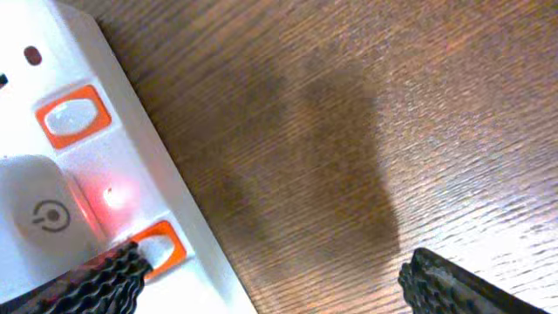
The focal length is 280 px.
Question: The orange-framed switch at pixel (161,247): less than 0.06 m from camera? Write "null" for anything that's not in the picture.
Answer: no

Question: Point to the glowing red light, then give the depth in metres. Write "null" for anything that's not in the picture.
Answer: (110,196), 0.098 m

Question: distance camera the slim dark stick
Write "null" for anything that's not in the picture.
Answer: null

